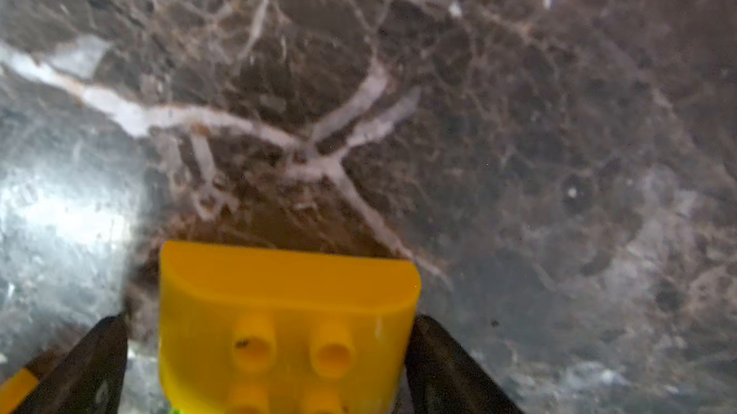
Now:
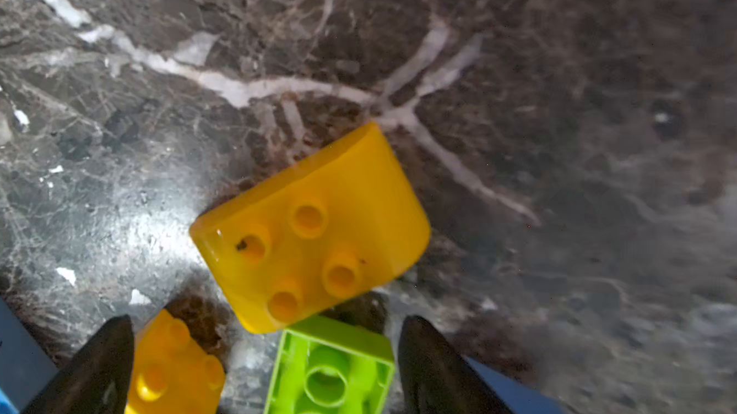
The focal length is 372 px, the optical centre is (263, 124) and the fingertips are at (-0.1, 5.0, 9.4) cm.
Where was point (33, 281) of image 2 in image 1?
out of view
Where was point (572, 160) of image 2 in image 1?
[489, 227]
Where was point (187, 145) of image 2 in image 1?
[63, 176]
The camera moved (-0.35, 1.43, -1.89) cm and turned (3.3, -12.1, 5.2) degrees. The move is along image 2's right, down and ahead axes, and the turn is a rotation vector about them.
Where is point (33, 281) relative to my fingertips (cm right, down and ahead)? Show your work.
Match in image 1: out of view, so can't triangulate
Estimated depth ≈ 13.9 cm
Right of the camera ≈ -8.6 cm
Down from the camera ≈ 5.5 cm
Offset = (right, down, depth) - fingertips = (-8.6, 5.5, 13.9) - (-0.1, 5.0, 9.4) = (-8.5, 0.5, 4.5) cm
Between the fingers? no
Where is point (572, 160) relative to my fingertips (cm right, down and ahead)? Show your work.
Match in image 1: (489, 227)
Lens distortion: small
Corrected for the turn = (489, 227) rotated by (-3.3, 12.1, -5.2) degrees = (632, 242)
Disparity in y = 242 - 160 = 82 px
Pixels from centre = 242 - 124 = 118 px
Depth = (focal length × move down - pixels from centre × move ahead) / disparity = (372 × 1.43 - 118 × (-1.89)) / 82 = (531.96 - (-223.02)) / 82 = 754.98 / 82 = 9.2 cm
Right of the camera = (x - centre x) × depth / focal length = (572 - 263) × 9.2 / 372 = 7.6 cm
Down from the camera = (y - centre y) × depth / focal length = (160 - 124) × 9.2 / 372 = 0.9 cm
Offset = (right, down, depth) - fingertips = (7.6, 0.9, 9.2) - (-0.1, 5.0, 9.4) = (7.7, -4.1, -0.2) cm
Between the fingers? no
